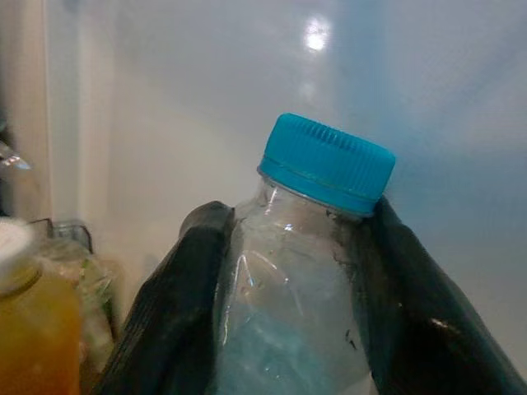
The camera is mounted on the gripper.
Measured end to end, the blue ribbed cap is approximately 1.2 in.
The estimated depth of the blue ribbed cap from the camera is 2.9 in.
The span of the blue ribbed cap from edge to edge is 0.7 in.
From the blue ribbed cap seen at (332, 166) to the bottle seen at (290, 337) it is 1.6 in.
